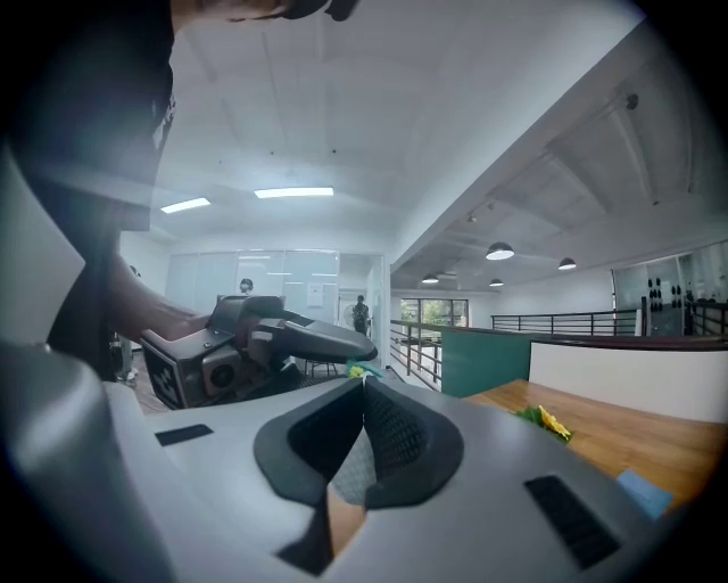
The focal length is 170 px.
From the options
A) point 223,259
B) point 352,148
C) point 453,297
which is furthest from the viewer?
point 453,297

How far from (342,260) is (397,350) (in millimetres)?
2081

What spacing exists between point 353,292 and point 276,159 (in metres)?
2.870

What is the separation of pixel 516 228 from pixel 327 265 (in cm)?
430.1

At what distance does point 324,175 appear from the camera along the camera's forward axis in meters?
2.589

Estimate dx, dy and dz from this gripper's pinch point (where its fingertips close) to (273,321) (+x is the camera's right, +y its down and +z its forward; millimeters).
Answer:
(-81, -26, 43)

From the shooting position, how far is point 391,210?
3290 mm

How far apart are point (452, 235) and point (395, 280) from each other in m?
1.985

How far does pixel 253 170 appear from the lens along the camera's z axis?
224.6cm

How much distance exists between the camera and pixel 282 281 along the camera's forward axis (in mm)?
3085

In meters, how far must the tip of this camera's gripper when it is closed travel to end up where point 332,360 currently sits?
0.032

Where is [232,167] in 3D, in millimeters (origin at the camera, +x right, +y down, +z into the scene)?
(-2301, -2162, 2104)

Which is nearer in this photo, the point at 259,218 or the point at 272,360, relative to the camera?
the point at 272,360

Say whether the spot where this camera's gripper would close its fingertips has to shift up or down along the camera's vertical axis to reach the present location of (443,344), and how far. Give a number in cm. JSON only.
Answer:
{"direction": "down", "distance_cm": 36.0}

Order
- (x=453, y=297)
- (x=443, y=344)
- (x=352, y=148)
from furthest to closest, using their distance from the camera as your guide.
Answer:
(x=453, y=297) > (x=352, y=148) > (x=443, y=344)

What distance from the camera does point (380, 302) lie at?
3348mm

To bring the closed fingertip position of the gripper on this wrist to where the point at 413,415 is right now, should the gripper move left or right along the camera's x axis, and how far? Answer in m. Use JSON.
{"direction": "right", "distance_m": 0.026}

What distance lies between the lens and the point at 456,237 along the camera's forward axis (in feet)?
11.995

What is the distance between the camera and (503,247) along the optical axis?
2387mm

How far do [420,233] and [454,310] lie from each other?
364.8 cm

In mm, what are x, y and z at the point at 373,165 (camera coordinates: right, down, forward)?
(126, -2104, 2439)

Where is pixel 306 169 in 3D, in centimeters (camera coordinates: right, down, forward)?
(-100.1, -209.1, 242.6)

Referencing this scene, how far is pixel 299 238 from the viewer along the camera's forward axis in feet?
10.458

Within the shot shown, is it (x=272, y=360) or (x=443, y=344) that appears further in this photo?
(x=443, y=344)

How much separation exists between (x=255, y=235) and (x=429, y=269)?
456.7 centimetres

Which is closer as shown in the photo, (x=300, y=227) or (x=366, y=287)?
(x=300, y=227)

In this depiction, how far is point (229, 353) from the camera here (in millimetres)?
106
